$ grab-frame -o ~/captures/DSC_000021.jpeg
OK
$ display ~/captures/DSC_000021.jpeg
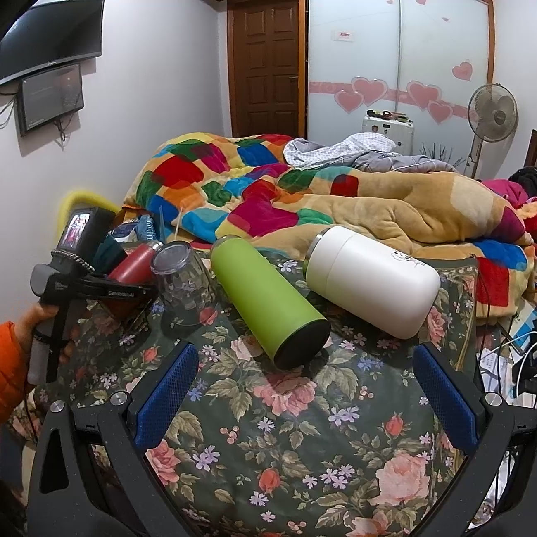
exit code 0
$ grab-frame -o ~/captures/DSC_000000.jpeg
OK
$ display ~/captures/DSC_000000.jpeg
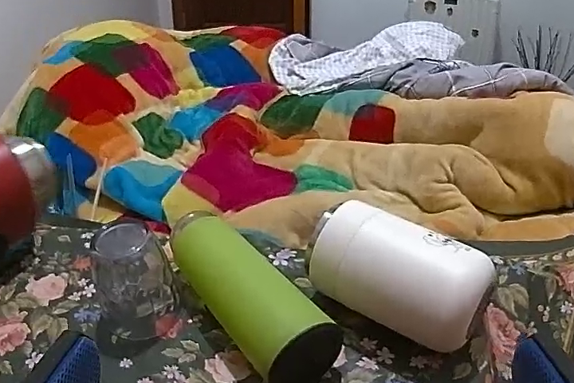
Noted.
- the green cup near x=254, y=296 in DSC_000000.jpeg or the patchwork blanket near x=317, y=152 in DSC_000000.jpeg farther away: the patchwork blanket
